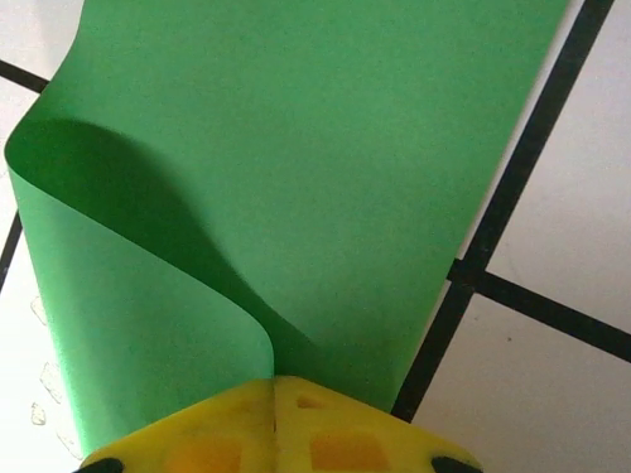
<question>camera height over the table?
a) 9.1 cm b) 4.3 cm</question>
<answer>a) 9.1 cm</answer>
